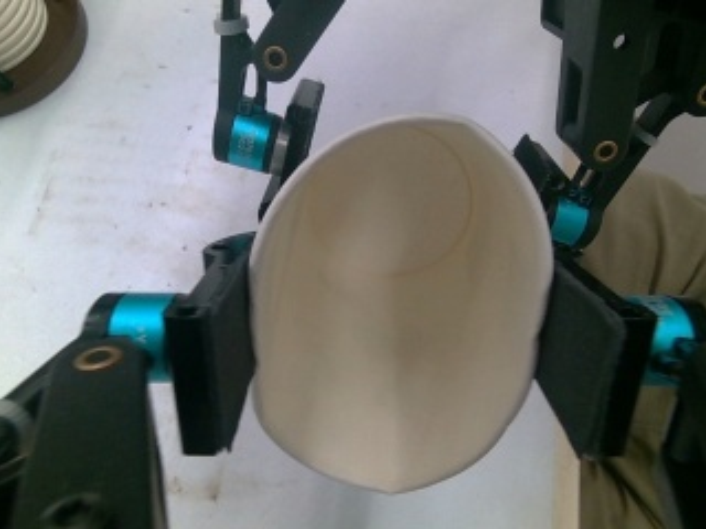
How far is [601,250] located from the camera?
0.318m

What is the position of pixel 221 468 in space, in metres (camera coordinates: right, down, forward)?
(-0.056, 0.087, 0.203)

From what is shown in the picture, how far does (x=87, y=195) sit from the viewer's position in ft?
0.795

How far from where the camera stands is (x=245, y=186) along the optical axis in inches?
9.62

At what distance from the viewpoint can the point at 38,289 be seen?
22.7 cm

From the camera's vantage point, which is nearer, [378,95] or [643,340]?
[643,340]

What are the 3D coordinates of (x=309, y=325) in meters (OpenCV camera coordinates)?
(-0.010, 0.014, 0.112)

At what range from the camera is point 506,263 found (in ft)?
0.323

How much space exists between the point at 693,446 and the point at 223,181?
223 mm

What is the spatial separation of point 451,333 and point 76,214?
210 mm

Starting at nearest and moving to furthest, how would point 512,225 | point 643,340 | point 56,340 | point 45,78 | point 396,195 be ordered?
point 643,340, point 512,225, point 396,195, point 56,340, point 45,78

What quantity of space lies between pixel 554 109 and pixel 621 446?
0.743 ft

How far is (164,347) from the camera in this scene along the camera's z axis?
7.7cm

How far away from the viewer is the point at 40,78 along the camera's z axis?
254 millimetres

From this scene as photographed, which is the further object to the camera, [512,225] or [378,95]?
[378,95]

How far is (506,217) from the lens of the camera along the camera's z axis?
0.318 feet

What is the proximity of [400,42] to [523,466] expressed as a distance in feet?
0.750

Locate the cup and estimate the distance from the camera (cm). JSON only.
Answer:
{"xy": [400, 318], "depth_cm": 12.3}
